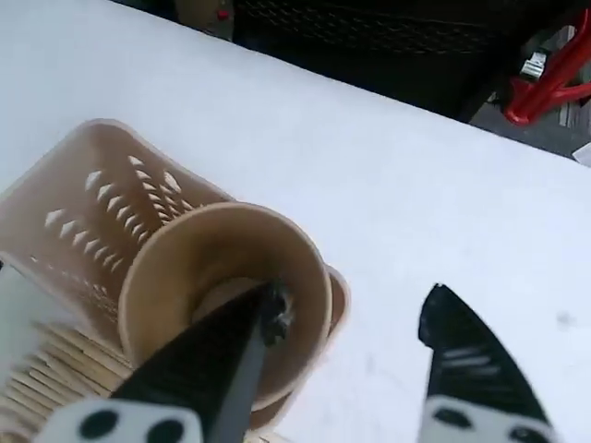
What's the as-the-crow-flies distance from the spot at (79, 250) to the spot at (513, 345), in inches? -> roughly 12.5 in
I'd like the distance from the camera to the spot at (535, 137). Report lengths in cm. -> The spot at (535, 137) sits about 119.1 cm away.
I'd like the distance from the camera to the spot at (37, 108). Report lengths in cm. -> Roughly 34.9 cm.
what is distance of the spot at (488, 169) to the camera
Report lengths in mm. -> It's about 379 mm away.
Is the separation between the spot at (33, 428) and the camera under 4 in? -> Nope
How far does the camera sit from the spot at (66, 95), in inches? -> Estimated at 14.0 in.
